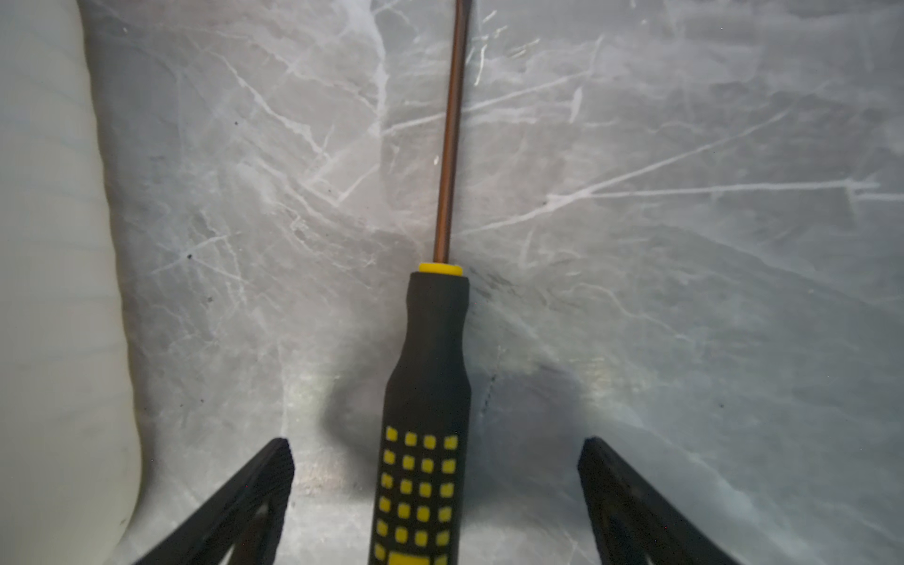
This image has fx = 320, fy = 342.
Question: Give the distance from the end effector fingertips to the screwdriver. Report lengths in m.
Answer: From the end effector fingertips to the screwdriver it is 0.017 m.

